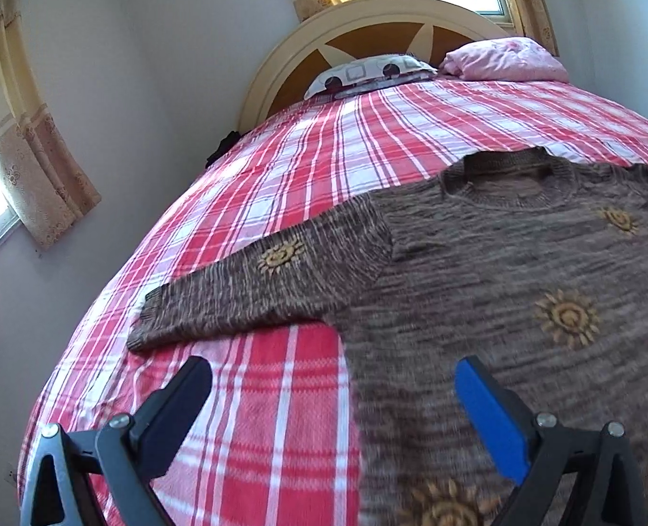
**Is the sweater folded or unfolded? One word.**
Unfolded

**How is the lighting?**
The room is lit by soft daylight.

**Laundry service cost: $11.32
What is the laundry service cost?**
The laundry service costs $11.32.

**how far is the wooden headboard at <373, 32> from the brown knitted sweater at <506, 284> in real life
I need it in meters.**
1.638 m

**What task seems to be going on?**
Folding a garment on a bed

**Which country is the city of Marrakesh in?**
Marrakesh is in Morocco.

